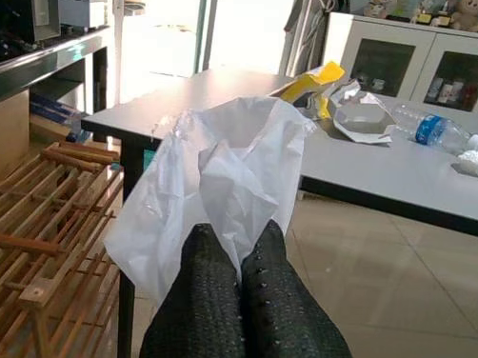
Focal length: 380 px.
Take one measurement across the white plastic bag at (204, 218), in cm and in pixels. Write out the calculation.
True size: about 7.6 cm
Edge pixels: (155, 299), (278, 98)
Size in the image = sqrt((278 - 155)^2 + (299 - 98)^2) = 236 px
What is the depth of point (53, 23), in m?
1.016
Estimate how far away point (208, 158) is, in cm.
9.8
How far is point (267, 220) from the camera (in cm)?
8.2
